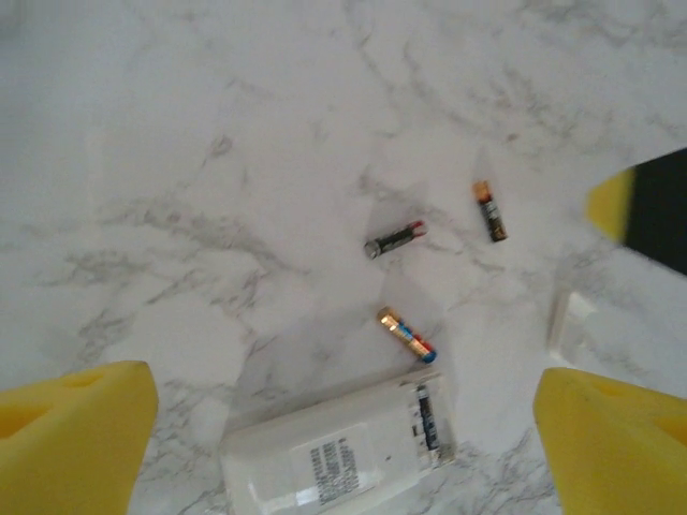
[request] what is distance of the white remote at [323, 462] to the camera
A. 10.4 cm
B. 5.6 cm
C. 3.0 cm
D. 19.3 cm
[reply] D
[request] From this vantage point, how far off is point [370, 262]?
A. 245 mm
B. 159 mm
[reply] A
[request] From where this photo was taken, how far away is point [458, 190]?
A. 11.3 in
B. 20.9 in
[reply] A
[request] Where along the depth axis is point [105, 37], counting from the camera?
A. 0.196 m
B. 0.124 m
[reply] A
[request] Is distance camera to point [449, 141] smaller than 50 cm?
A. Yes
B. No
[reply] A
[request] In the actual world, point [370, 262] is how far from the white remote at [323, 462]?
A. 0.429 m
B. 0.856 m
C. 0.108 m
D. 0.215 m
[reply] C
